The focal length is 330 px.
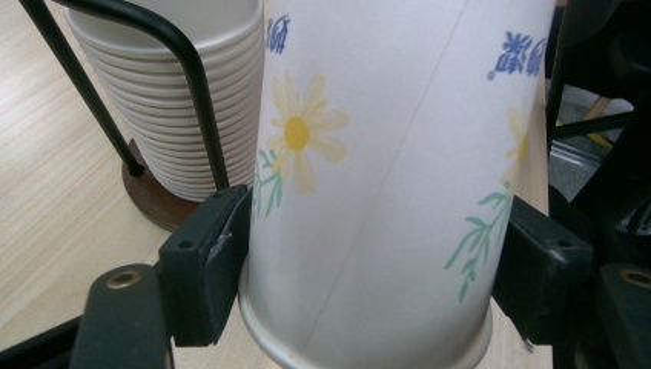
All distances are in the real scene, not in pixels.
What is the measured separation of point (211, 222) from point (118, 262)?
0.14 metres

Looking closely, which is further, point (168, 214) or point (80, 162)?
point (80, 162)

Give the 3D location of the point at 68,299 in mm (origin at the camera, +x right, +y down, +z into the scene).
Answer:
(-128, 57, 165)

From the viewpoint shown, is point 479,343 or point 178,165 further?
point 178,165

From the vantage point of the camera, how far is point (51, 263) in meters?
0.17

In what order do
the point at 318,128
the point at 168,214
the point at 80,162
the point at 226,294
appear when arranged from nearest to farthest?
the point at 318,128 < the point at 226,294 < the point at 168,214 < the point at 80,162

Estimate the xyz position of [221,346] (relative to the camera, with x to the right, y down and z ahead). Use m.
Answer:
(-0.051, 0.080, 0.163)

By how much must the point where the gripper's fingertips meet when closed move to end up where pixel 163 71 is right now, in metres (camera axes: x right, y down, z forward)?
(-0.067, -0.048, 0.005)

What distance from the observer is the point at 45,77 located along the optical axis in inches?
9.57

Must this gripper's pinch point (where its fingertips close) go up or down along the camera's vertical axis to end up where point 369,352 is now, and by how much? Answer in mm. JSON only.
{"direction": "down", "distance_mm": 22}

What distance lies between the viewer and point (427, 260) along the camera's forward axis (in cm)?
5.3

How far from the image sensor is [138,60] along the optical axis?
0.12 metres

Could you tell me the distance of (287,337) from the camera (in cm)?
6.3

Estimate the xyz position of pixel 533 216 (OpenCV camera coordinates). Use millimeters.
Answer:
(45, 7, 72)

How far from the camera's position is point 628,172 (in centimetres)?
37.9

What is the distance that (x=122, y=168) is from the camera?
20.0cm

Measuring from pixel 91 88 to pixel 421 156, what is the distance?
0.16m

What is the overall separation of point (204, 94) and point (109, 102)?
6.75 inches

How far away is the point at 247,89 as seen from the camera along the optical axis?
0.15 m

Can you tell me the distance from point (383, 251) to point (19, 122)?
0.895 ft

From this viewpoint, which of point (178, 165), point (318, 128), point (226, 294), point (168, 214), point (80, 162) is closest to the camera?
point (318, 128)

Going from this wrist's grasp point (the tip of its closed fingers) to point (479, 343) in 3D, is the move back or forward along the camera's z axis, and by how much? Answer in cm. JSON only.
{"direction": "back", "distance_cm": 4.7}

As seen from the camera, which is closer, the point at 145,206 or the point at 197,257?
the point at 197,257

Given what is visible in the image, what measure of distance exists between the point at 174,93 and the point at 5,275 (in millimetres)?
136

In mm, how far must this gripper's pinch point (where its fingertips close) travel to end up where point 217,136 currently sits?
64

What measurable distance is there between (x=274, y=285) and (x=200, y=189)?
13.4 cm

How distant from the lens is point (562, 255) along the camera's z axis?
60mm
